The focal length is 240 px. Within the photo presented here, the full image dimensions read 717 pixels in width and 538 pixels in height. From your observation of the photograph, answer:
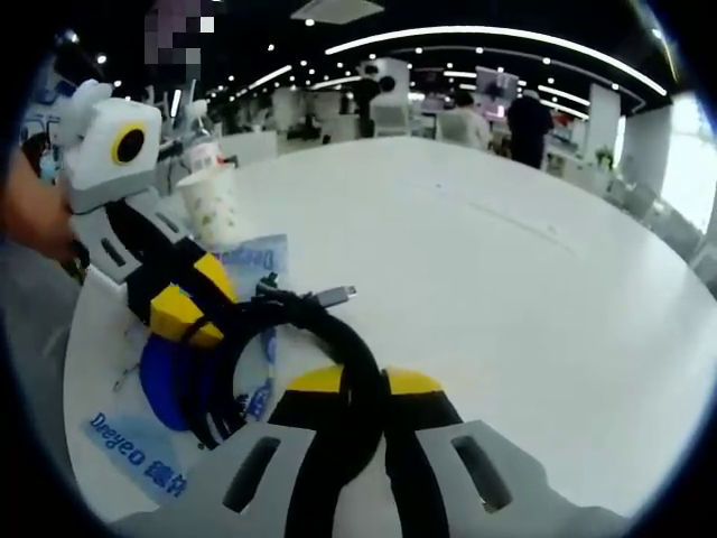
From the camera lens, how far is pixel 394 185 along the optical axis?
1.219 ft

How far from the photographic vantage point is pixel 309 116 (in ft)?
14.04

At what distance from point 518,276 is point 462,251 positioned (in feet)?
0.20

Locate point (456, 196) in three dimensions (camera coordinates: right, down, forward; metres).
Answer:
(0.144, -0.104, 0.335)

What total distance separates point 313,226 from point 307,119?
5.18m

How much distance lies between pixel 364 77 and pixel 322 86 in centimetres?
199.8

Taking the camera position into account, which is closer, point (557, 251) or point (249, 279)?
point (249, 279)

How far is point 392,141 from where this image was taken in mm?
827

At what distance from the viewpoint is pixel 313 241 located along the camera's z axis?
0.764 feet

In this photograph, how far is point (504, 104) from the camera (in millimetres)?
2127

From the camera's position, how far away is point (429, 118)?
2.89 metres

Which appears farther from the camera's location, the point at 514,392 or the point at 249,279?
the point at 249,279

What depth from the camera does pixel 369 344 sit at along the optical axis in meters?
0.14

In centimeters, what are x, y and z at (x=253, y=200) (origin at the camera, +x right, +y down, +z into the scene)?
(-17.5, -10.3, 34.4)

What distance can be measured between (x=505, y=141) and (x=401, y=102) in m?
1.26

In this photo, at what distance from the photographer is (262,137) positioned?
5.574 feet

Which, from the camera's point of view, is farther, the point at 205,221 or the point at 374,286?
the point at 205,221

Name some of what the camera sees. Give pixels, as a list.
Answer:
- coiled black USB cable [325,336]
